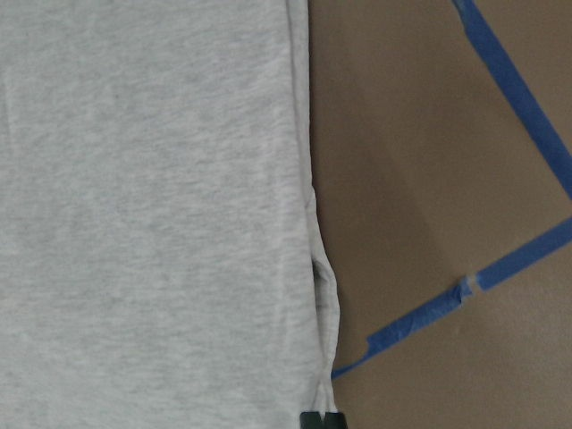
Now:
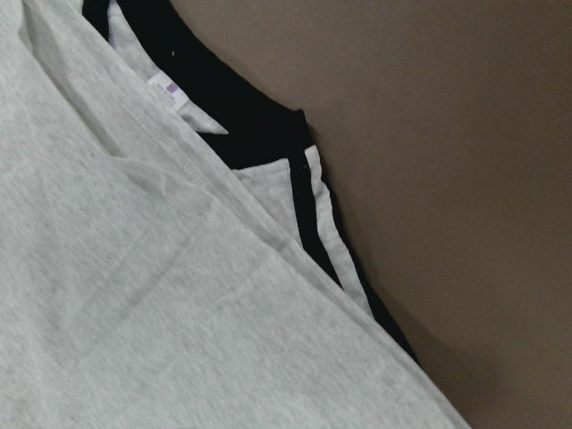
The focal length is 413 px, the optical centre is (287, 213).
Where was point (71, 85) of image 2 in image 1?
out of view
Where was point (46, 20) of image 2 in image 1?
out of view
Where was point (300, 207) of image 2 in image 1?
out of view
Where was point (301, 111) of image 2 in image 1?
out of view
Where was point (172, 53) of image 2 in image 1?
out of view
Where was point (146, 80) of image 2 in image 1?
out of view
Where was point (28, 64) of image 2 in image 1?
out of view
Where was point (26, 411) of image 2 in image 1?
out of view
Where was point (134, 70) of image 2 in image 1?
out of view
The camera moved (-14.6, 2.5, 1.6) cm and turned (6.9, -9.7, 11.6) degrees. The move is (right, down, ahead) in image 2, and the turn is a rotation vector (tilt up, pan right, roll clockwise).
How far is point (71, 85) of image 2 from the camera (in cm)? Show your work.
Same point in image 1: out of view, so can't triangulate
Estimated depth ≈ 25.6 cm
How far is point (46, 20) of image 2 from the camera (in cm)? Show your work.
Same point in image 1: out of view, so can't triangulate
Estimated depth ≈ 25.9 cm
